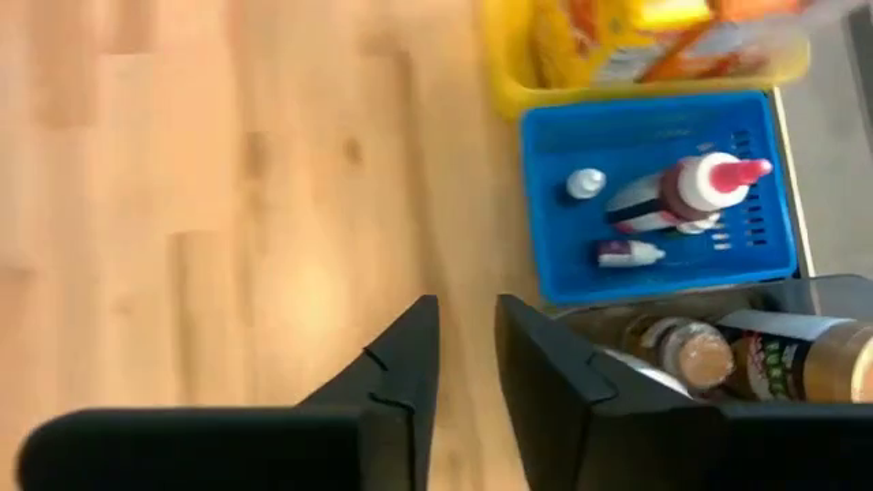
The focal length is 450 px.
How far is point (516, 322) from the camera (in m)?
0.088
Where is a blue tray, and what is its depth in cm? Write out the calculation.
Position in the image: (622, 137)
Opposite edges: (529, 210), (782, 177)
Span in the image = sqrt((782 - 529)^2 + (210 - 177)^2) = 255 px
Physical span ≈ 15.3 cm
Distance from the camera = focal length * physical span / span in the image = 450 * 15.3 / 255 = 27.0 cm
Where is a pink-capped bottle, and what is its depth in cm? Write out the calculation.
Position in the image: (677, 197)
Opposite edges: (677, 164), (702, 220)
Span in the image = sqrt((702 - 677)^2 + (220 - 164)^2) = 61 px
Physical span ≈ 3.2 cm
Distance from the camera = focal length * physical span / span in the image = 450 * 3.2 / 61 = 23.6 cm
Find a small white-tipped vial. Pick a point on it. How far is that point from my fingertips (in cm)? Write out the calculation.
Where the fingertips would meet: at (476, 319), depth ≈ 10.9 cm
Small white-tipped vial: at (587, 182), depth ≈ 26.8 cm
Ahead = object depth - fingertip depth = 26.8 - 10.9 = 15.9 cm
Right of the fingertips ≈ 8.3 cm
Down from the fingertips ≈ -5.6 cm
Distance = sqrt(ahead^2 + right^2 + down^2) = sqrt(15.9^2 + 8.3^2 + (-5.6)^2) = 18.8 cm
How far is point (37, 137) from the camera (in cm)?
29.5
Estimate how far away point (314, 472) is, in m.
0.037
